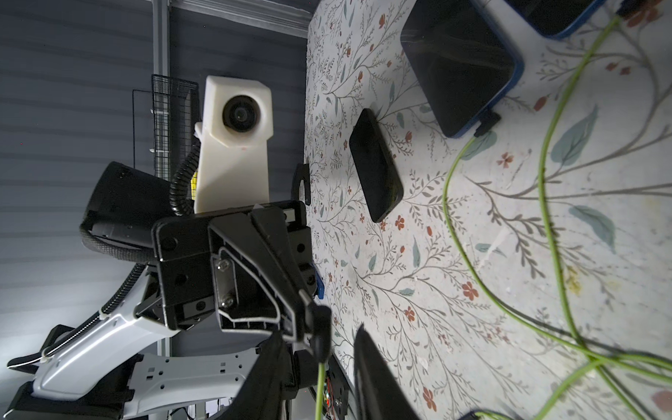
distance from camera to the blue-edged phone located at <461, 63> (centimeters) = 21.5
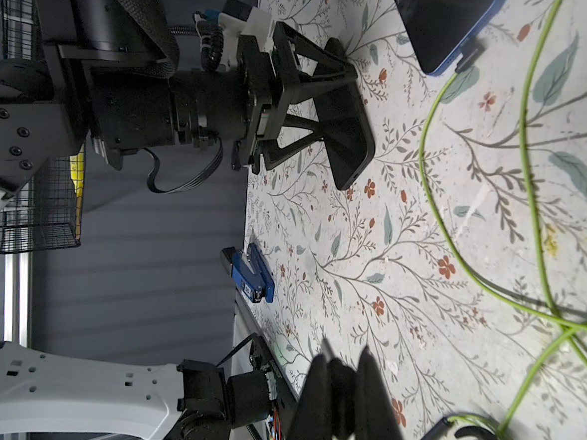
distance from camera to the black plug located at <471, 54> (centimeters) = 18.2
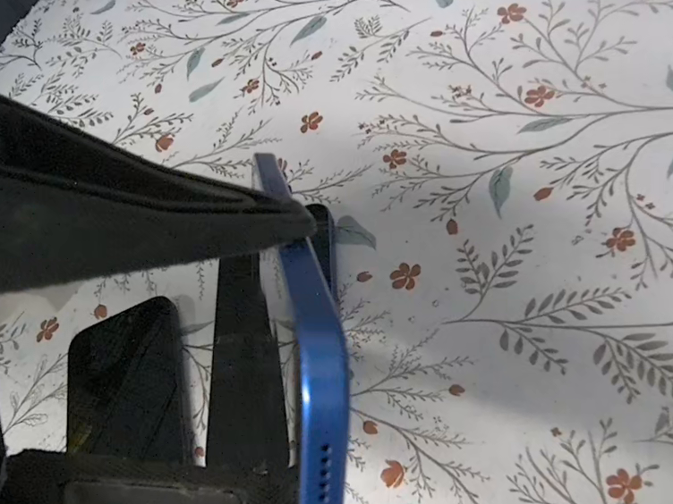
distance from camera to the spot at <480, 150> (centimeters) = 35.1
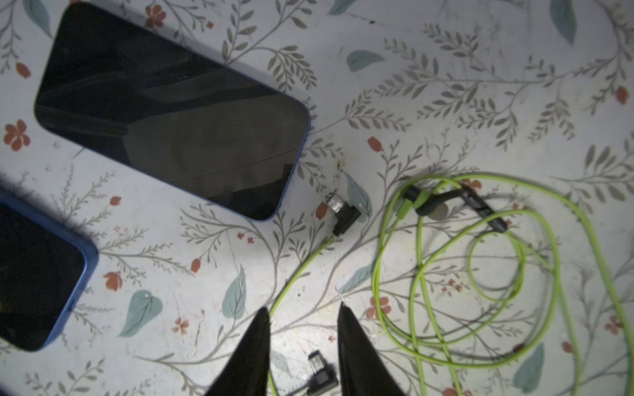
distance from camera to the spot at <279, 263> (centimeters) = 13.9
